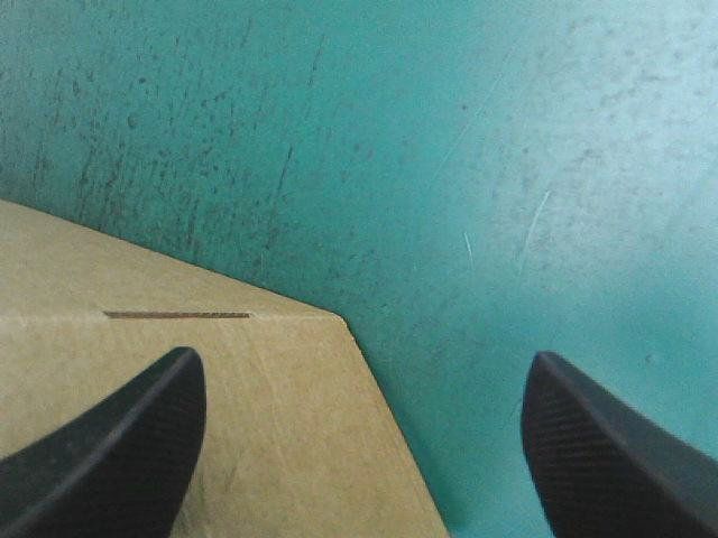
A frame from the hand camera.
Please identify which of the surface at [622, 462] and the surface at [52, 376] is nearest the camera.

surface at [622, 462]

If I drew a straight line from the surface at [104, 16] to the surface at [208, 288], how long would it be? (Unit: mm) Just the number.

208

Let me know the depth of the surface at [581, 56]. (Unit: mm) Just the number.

203

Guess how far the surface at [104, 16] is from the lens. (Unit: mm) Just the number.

338

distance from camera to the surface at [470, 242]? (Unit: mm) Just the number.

224

